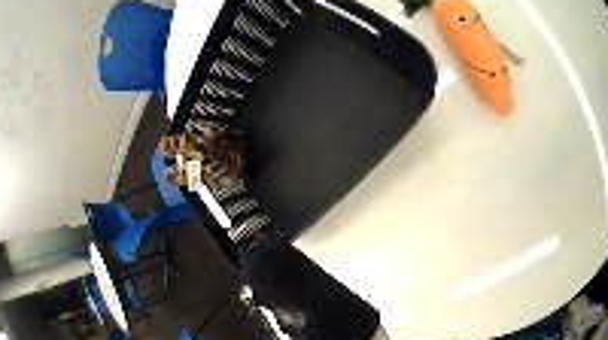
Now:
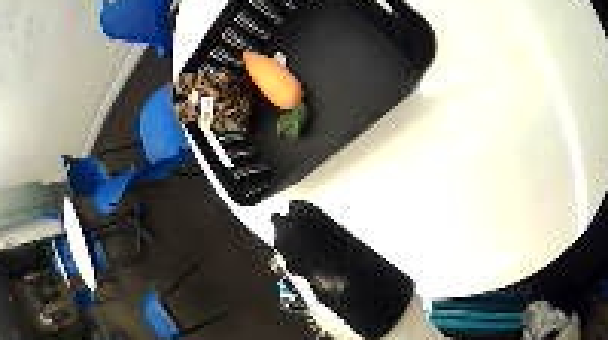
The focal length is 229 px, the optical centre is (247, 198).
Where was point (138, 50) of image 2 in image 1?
[144, 96]
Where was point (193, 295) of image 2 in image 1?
[223, 332]
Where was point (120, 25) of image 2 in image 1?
[117, 76]
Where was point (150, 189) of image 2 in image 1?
[173, 229]
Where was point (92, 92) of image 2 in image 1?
[108, 138]
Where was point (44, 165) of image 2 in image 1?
[68, 210]
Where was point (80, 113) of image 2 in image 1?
[99, 159]
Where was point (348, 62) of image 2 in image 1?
[340, 97]
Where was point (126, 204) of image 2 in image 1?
[149, 246]
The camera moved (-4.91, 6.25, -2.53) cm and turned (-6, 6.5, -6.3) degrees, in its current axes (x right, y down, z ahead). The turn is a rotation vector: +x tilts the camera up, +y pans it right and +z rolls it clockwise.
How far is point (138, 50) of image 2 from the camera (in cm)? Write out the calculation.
Same point in image 1: (144, 96)
Lens distortion: too large to triangulate
Depth ≈ 195.1 cm
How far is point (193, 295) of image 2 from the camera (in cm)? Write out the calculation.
Same point in image 1: (223, 332)
Lens distortion: too large to triangulate
Depth ≈ 214.7 cm
